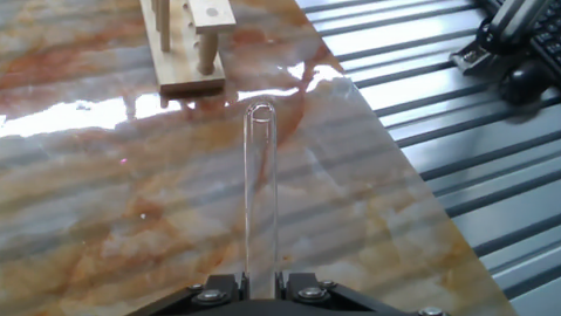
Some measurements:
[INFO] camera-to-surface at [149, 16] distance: 0.543 m
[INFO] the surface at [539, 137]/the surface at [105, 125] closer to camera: the surface at [105, 125]
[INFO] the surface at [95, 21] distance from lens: 0.533 m
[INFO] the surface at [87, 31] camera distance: 0.524 m
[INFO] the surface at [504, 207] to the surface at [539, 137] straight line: 0.109 m
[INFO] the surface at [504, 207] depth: 0.497 m
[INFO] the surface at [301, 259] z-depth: 0.430 m
